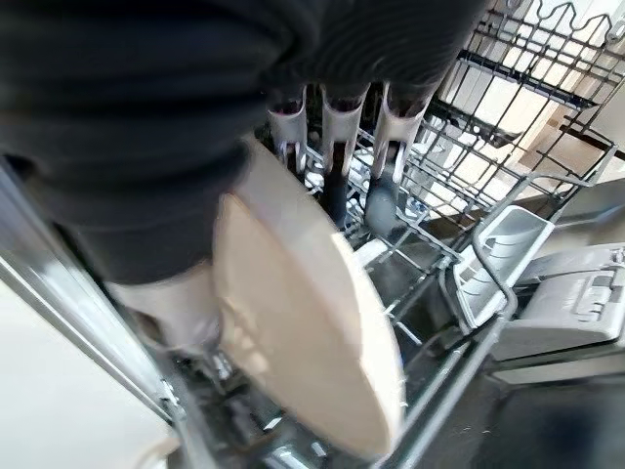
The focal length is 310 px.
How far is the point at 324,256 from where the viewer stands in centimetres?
7.9

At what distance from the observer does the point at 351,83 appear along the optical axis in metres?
0.06

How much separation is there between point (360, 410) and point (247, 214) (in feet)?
0.22

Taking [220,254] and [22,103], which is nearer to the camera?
[22,103]

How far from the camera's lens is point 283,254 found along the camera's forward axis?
0.247ft

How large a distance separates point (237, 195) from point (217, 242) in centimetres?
1.8

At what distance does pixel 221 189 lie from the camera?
0.06 metres

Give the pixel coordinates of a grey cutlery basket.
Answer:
(498,259)

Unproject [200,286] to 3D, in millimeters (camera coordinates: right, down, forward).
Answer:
(-28, 11, 89)

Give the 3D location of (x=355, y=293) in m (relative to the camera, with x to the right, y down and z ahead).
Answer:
(0.015, 0.012, 0.083)

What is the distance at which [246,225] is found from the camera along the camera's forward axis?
74 millimetres

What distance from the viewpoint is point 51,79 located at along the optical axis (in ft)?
0.14

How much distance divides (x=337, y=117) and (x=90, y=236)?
9.7 cm

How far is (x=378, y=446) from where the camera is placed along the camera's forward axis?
97 mm

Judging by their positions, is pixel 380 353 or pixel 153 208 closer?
pixel 153 208

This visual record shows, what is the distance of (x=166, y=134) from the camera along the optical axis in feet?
0.16

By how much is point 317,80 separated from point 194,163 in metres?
0.03
